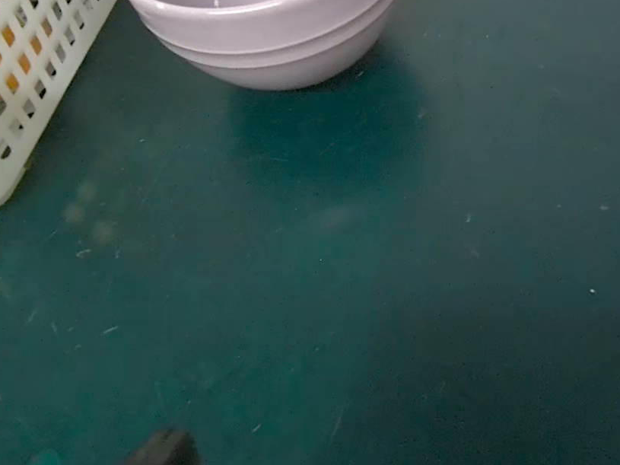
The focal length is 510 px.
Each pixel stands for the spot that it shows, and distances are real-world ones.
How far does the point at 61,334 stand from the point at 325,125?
0.12 metres

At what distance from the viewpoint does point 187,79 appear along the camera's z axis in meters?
0.27

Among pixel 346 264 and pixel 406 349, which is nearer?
pixel 406 349

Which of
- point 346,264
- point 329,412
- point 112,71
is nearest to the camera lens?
point 329,412

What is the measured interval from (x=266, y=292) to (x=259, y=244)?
0.066 ft

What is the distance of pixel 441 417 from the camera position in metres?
0.17

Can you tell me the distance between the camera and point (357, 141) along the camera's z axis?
228mm

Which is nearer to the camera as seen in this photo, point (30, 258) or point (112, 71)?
point (30, 258)

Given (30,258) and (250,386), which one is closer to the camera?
(250,386)

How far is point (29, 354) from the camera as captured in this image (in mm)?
216

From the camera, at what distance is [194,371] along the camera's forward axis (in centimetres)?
19.6

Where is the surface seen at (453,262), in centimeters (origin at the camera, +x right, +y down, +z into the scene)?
(5.5, 1.1, 18.9)

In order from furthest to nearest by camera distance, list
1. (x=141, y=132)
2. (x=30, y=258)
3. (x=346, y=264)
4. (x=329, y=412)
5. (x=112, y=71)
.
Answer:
1. (x=112, y=71)
2. (x=141, y=132)
3. (x=30, y=258)
4. (x=346, y=264)
5. (x=329, y=412)

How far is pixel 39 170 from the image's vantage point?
26.2 cm

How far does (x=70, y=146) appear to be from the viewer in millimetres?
265

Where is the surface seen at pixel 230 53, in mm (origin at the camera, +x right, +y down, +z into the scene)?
(-30, -67, 210)

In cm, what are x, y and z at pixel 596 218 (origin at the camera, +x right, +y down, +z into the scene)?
(11.2, -0.5, 18.2)

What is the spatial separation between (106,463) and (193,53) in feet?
0.45

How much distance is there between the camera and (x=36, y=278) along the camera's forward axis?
23.3 centimetres

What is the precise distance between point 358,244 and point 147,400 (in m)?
0.09

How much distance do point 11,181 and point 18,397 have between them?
9.2cm

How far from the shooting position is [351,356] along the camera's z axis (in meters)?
0.18

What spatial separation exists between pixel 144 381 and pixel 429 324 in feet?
0.33
